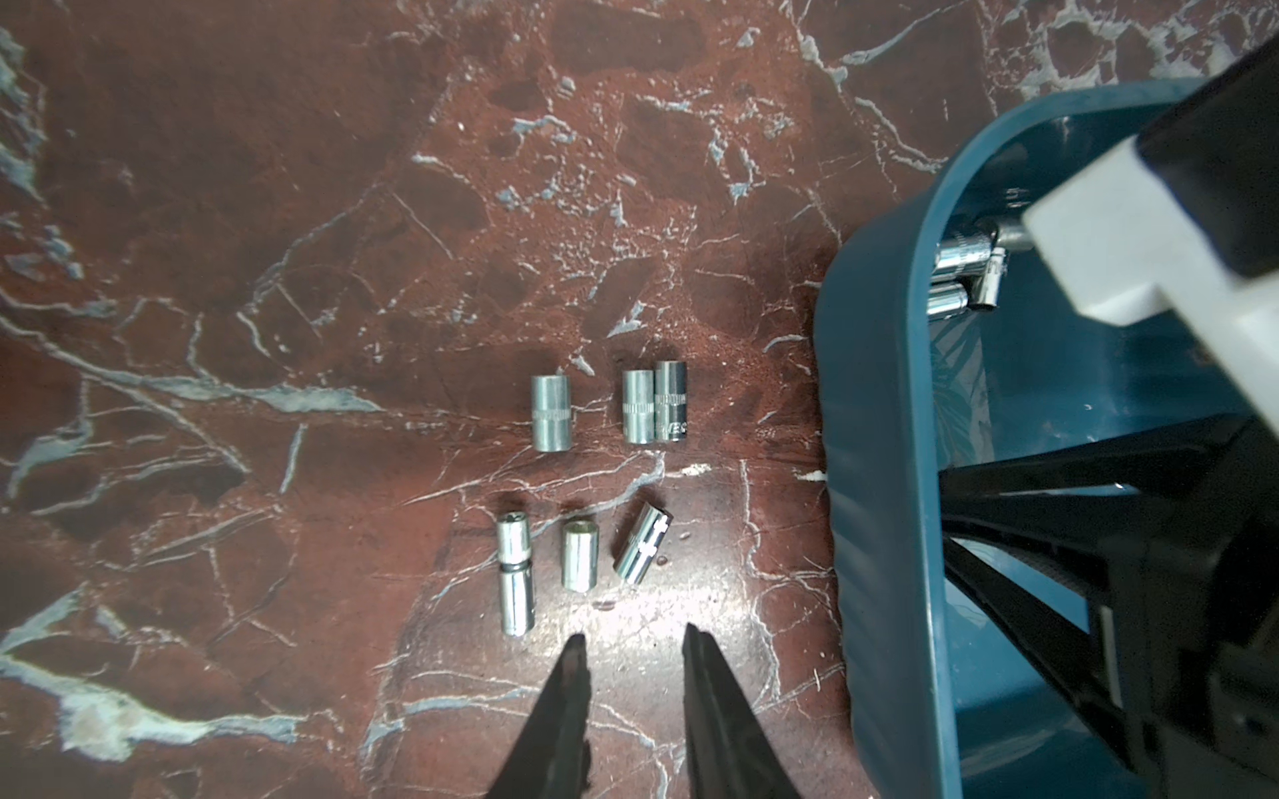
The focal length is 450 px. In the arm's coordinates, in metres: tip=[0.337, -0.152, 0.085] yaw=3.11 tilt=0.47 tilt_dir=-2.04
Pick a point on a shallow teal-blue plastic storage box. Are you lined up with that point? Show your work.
Shallow teal-blue plastic storage box: at (1014, 381)
Spot straight below the gripper: (602, 546)
Offset right in the image ≈ 0.173 m
Offset up in the image ≈ 0.053 m
Image right, in the arm's axes = (cos(yaw), sin(yaw)) = (cos(3.11), sin(3.11)) = (-1.000, 0.032)
Image up, in the arm's axes = (-sin(yaw), cos(yaw)) = (-0.032, -1.000)
Move = offset right × image right + offset up × image up = 0.173 × (-1.000, 0.032) + 0.053 × (-0.032, -1.000) = (-0.175, -0.047) m
New position = tip + move = (0.337, -0.152) + (-0.175, -0.047) = (0.162, -0.199) m
Distance to move = √((-0.175)² + (-0.047)²) = 0.181 m
Lined up (within 0.02 m)? 0.181 ≥ 0.02, so no
